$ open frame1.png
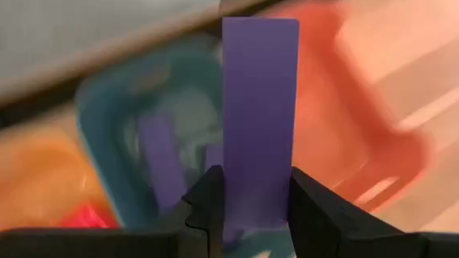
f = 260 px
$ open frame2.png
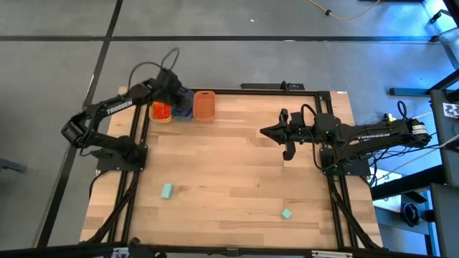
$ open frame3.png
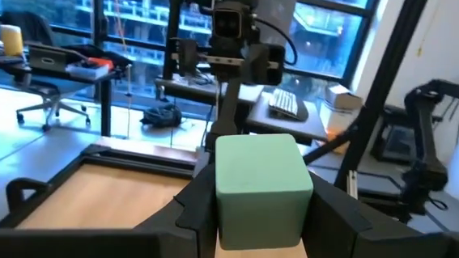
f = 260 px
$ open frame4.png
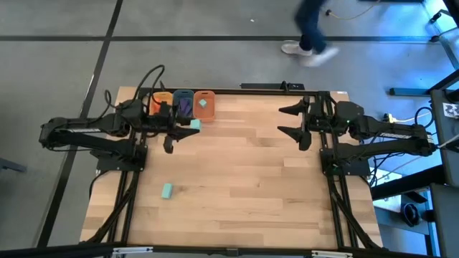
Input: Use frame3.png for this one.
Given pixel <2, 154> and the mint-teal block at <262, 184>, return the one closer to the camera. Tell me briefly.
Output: The mint-teal block at <262, 184>.
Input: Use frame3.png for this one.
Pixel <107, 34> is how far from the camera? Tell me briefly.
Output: Its depth is about 330.8 cm.
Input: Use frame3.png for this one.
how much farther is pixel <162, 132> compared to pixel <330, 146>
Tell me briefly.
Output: 228.7 cm more distance.
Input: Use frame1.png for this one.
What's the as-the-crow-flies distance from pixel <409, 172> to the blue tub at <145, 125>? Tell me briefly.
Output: Somewhere around 21.6 cm.
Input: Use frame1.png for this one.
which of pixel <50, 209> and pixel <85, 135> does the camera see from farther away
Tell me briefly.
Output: pixel <50, 209>
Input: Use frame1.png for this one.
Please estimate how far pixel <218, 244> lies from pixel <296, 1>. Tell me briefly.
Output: roughly 28.1 cm
